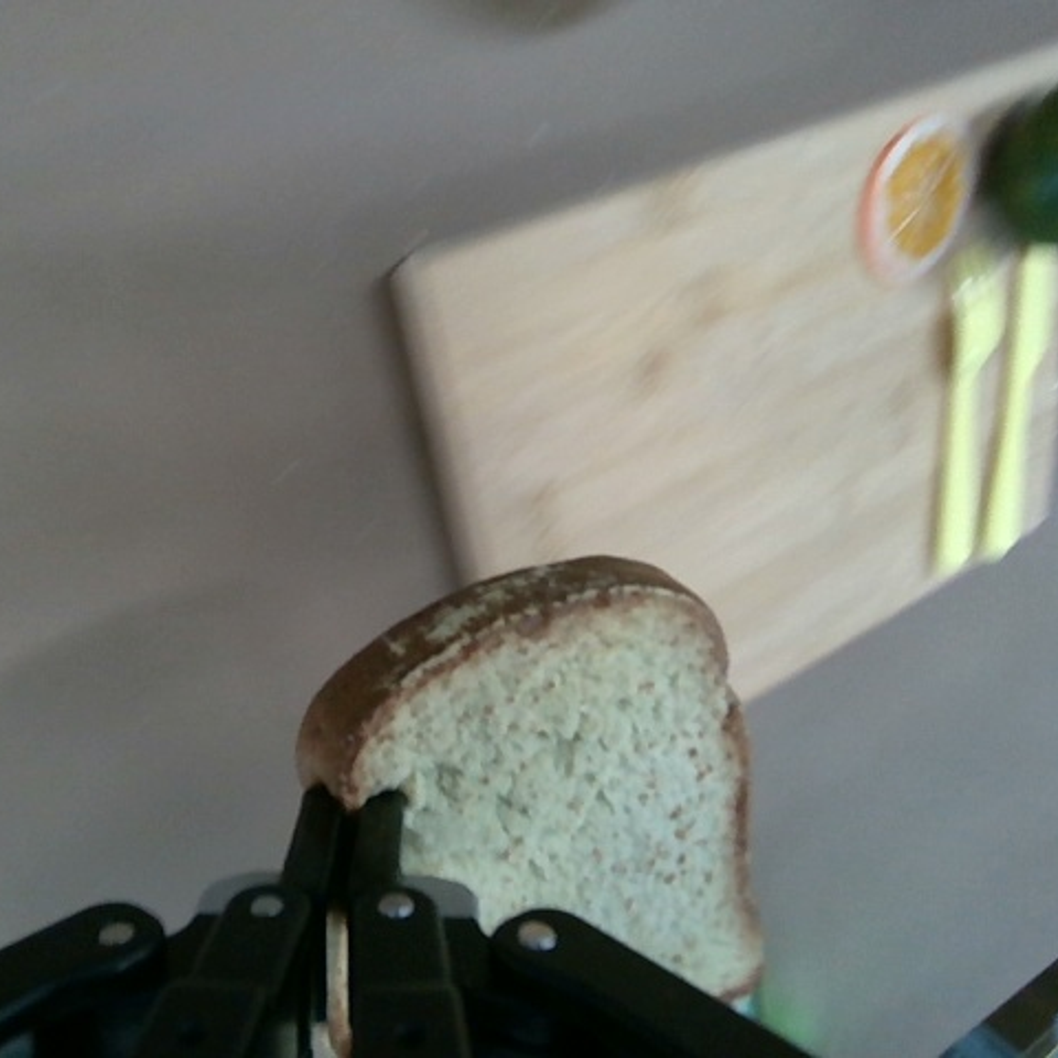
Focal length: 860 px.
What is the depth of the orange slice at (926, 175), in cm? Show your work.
Actual span ≈ 6.4 cm
Opposite edges: (877, 274), (955, 119)
Apparent span = √((955 − 877)² + (274 − 119)²) = 174 px
Distance = focal length × actual span / apparent span = 860 × 6.4 / 174 = 31.6 cm
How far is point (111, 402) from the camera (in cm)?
24.6
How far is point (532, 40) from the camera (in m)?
0.26
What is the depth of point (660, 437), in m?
0.32
